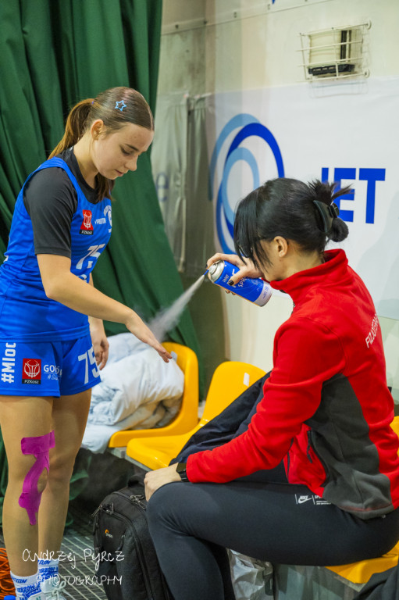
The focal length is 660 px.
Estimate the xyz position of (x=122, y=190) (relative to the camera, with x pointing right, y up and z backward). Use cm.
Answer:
(-34, 48, -292)

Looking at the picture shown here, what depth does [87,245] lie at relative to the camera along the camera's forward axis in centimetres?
188

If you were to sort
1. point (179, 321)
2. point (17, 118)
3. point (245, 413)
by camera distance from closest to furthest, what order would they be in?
point (245, 413) → point (17, 118) → point (179, 321)

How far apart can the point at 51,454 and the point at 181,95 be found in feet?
6.63

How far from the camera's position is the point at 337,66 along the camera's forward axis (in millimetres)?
2432

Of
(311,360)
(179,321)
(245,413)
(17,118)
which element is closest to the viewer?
(311,360)

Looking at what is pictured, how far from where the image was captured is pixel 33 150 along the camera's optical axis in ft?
8.71

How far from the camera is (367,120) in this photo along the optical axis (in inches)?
94.4

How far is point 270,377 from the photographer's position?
1441mm

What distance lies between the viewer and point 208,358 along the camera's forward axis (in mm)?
3381

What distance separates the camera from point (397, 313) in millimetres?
2365

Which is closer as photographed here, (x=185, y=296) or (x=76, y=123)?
(x=76, y=123)

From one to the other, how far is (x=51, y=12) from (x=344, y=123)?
1314 millimetres

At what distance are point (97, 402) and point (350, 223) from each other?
4.15 ft

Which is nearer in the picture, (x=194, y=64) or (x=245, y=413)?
(x=245, y=413)

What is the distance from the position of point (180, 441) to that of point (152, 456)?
25 cm

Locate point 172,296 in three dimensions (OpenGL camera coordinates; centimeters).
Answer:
(-13, 2, -311)

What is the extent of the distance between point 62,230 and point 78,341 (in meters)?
0.39

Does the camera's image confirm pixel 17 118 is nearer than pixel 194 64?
Yes

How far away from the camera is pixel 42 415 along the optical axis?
1.86 meters

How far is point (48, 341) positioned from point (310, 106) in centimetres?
145

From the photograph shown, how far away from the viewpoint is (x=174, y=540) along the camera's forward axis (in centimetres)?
152

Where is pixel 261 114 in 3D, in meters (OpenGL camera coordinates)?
(0.27, 0.81, -2.88)
